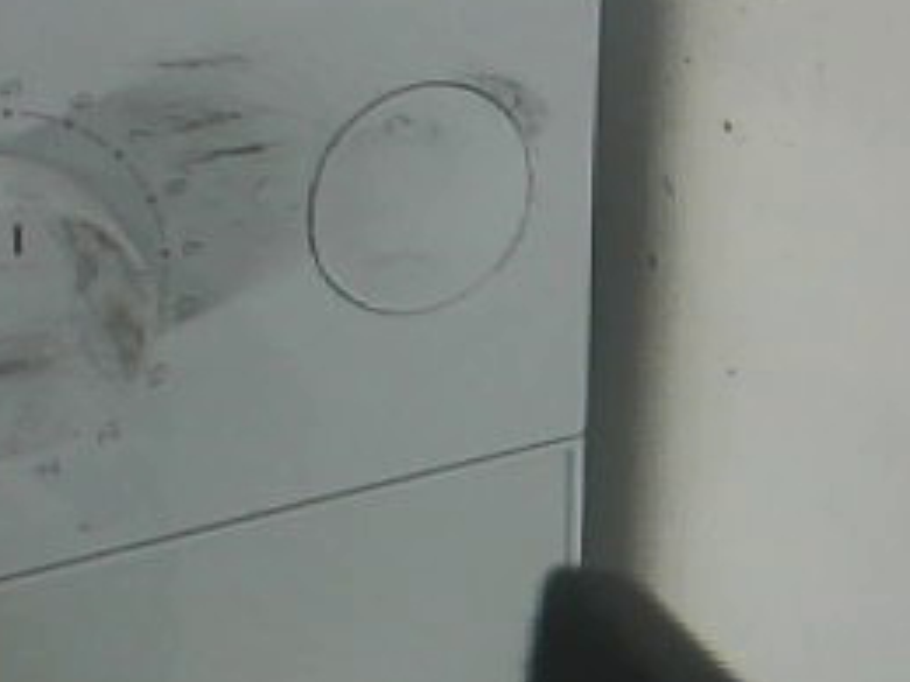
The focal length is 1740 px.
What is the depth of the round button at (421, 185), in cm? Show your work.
True span ~ 3.6 cm
Opposite edges: (421, 82), (421, 313)
Span in pixels = 313 - 82 = 231 px
Depth = focal length * true span / span in pixels = 1740 * 3.6 / 231 = 27.1 cm
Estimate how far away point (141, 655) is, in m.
0.268
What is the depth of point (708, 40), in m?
0.261
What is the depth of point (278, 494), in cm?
26.6
